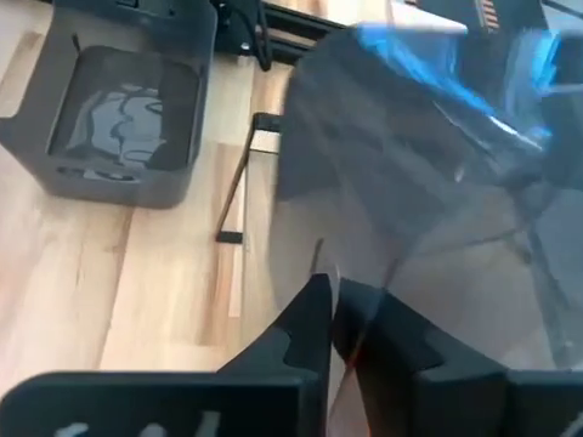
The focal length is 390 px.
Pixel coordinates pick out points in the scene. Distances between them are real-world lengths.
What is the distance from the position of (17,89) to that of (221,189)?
8.37 inches

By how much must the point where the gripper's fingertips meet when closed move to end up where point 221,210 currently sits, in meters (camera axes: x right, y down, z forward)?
(-0.082, -0.027, 0.278)

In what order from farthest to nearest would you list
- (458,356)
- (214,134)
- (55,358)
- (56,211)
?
(214,134)
(56,211)
(55,358)
(458,356)

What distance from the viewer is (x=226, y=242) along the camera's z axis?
1.225 feet

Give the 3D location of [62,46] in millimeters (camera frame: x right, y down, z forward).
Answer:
(-229, -172, 401)

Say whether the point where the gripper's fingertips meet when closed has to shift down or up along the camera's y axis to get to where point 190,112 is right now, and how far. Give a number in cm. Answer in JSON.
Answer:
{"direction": "up", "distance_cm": 13.1}

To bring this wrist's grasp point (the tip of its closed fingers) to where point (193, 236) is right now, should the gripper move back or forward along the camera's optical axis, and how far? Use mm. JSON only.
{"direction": "forward", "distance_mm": 259}

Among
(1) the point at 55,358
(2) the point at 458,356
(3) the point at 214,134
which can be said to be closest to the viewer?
(2) the point at 458,356

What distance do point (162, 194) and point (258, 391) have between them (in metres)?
0.325

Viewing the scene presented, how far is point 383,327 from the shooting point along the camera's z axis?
0.077 metres

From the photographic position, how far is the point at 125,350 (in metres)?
0.315

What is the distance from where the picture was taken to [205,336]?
13.21 inches

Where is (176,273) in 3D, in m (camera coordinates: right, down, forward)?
(-0.100, 0.049, 0.350)

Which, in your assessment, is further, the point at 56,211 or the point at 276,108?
the point at 276,108

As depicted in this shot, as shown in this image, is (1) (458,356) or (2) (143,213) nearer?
(1) (458,356)

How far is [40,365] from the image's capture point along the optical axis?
0.295 m

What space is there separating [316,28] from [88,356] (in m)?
0.444

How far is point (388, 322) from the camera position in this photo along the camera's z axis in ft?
0.251

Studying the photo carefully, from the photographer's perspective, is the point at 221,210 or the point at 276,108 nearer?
the point at 221,210

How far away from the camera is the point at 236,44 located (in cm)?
45.1

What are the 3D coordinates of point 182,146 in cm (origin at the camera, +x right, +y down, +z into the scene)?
(-10.9, -7.3, 40.1)

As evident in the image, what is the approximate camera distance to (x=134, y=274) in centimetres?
34.0

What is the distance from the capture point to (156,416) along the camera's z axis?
35mm

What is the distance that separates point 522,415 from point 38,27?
0.519 m

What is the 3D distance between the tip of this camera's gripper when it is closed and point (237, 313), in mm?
257

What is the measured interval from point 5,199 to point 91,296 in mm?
112

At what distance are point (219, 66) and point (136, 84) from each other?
9.5cm
